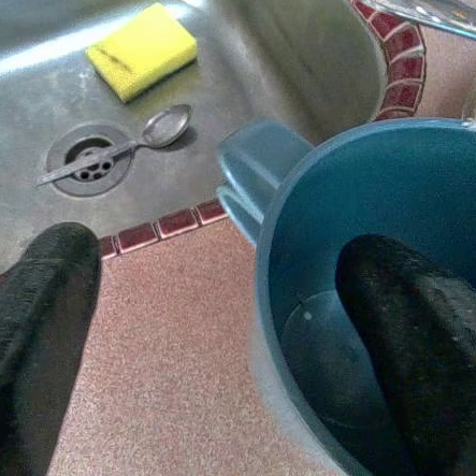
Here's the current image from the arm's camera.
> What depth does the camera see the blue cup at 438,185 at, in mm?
The depth is 112 mm.
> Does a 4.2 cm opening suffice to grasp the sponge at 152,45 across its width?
No
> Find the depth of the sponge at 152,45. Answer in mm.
Estimated at 438 mm.
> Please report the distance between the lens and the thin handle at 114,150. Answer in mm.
I'd estimate 426 mm.
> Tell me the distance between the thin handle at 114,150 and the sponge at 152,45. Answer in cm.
12 cm
